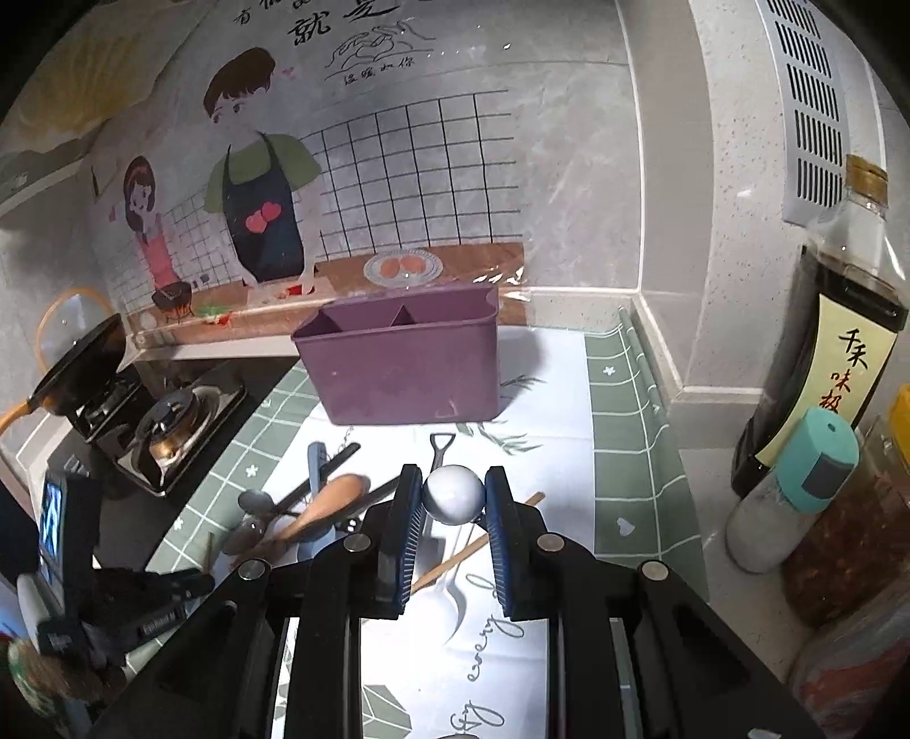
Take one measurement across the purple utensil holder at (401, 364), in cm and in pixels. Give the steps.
Actual size ≈ 13.3 cm
Edge pixels: (393, 292), (399, 425)
Size in pixels = sqrt((399 - 393)^2 + (425 - 292)^2) = 133 px
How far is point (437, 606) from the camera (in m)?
0.20
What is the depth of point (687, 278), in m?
0.23
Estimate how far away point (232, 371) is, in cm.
41.8
